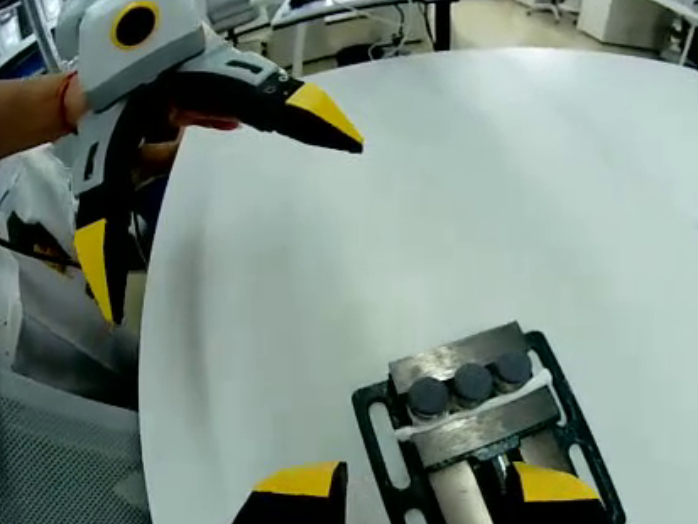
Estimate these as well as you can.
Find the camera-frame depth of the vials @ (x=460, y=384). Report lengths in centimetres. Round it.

16 cm

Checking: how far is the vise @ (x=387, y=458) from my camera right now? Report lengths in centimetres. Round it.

19 cm

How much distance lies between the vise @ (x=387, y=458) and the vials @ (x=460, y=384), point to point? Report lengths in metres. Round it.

0.08 m

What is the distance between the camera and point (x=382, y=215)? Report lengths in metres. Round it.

0.31 m

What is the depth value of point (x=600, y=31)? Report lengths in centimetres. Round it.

226 cm

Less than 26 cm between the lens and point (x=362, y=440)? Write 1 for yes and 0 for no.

1

